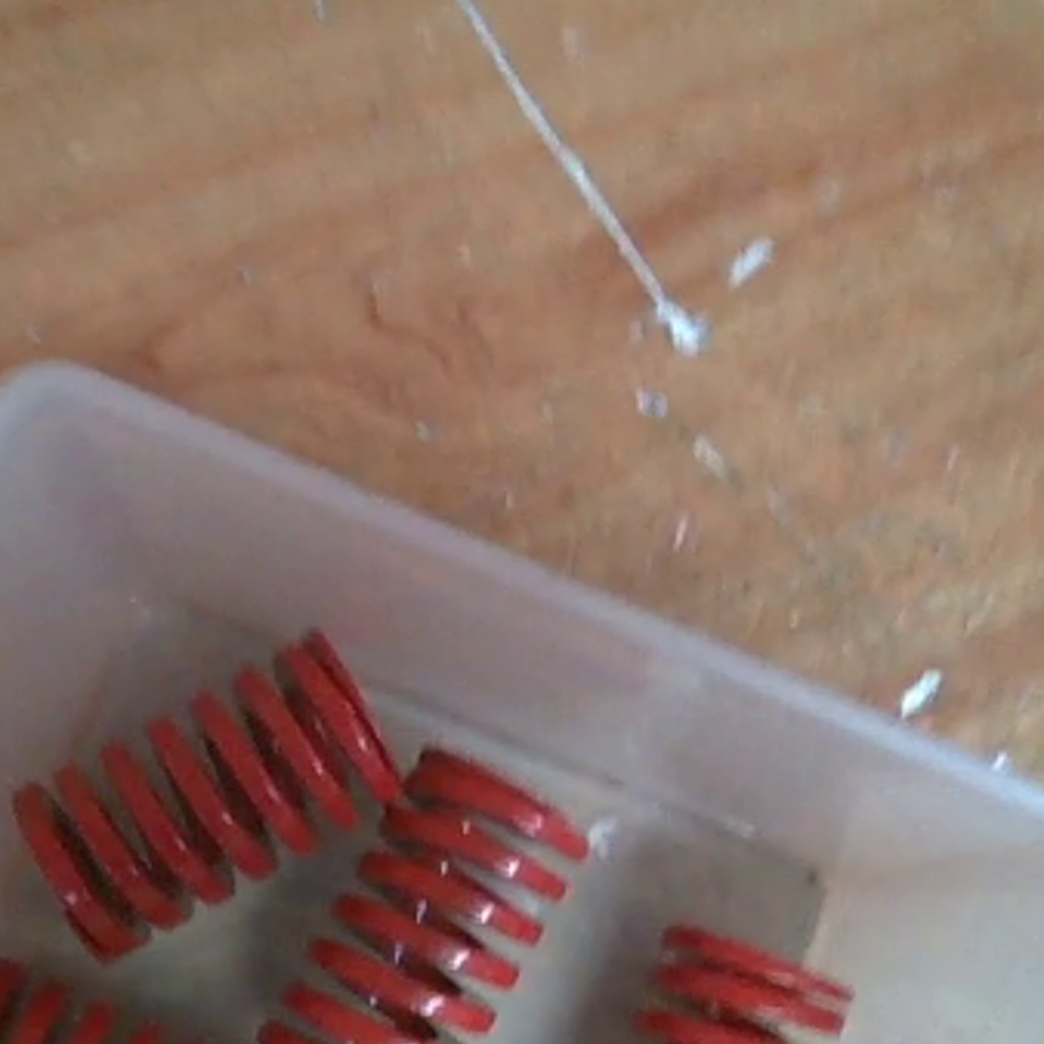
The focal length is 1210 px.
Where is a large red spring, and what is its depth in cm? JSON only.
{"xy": [143, 844], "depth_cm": 17.6}
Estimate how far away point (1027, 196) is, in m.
0.229
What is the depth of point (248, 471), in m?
0.134
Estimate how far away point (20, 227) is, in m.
0.211
